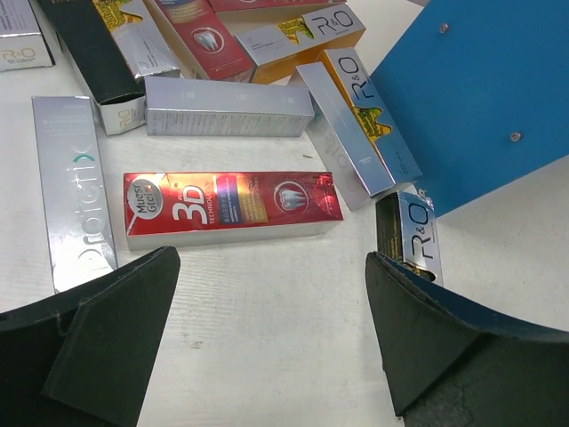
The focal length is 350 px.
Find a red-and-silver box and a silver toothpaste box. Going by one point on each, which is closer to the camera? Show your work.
Red-and-silver box: pixel (184, 208), depth ≈ 29.1 cm
Silver toothpaste box: pixel (77, 221), depth ≈ 26.1 cm
Depths: 26.1 < 29.1
Closer to the camera: silver toothpaste box
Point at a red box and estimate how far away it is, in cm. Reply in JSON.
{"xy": [208, 52], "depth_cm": 35.8}
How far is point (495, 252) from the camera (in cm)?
45.1
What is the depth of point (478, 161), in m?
0.358
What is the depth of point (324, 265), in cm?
36.0
